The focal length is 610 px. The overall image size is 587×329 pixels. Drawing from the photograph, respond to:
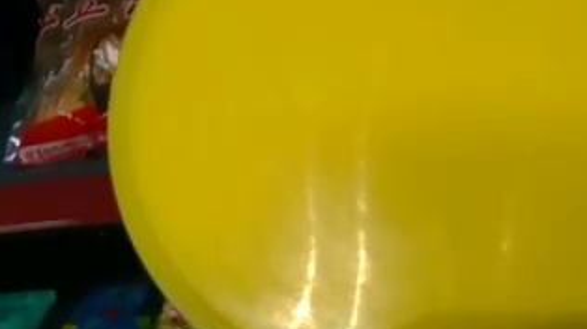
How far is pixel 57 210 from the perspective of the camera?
54.6 cm

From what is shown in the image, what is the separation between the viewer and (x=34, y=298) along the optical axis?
102.5 cm

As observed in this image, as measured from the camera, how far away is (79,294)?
39.61 inches

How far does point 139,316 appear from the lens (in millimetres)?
929

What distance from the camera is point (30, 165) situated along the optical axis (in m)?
0.571

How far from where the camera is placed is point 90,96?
54.1 centimetres

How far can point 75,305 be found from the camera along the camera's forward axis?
0.993 meters

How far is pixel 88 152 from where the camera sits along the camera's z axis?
1.809ft

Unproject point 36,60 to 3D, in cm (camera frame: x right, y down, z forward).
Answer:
(-22.5, -9.1, 59.2)

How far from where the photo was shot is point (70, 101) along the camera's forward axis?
1.803 ft

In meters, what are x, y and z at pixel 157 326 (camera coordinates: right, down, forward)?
(-0.190, 0.234, 0.893)

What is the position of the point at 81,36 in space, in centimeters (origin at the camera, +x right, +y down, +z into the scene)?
(-17.7, -10.8, 56.2)
